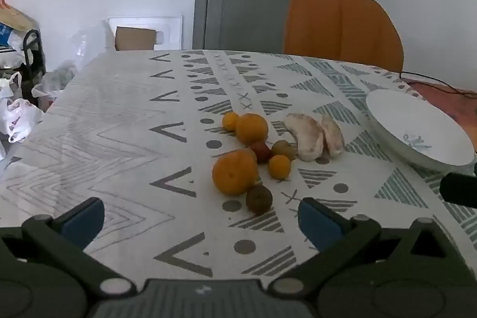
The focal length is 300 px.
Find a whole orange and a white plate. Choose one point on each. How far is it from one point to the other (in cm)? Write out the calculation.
Whole orange: at (252, 129), depth ~ 33.5 cm
White plate: at (420, 132), depth ~ 39.3 cm
Difference in the image plane ~ 30.4 cm
Depth difference = 39.3 - 33.5 = 5.8 cm
Straight-line distance = sqrt(difference in the image plane**2 + depth difference**2) = sqrt(30.4**2 + 5.8**2) = 30.9 cm
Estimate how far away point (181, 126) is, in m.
0.368
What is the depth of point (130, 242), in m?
0.224
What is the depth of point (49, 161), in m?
0.294
